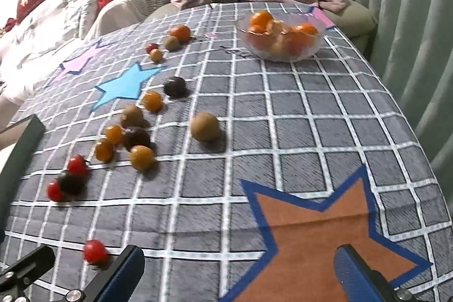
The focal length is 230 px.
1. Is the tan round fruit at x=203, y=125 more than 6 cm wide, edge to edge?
no
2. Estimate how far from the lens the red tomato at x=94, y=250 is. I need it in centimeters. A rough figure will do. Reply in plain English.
Estimated at 13 cm.
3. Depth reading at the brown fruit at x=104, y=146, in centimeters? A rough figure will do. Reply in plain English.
Its depth is about 19 cm.
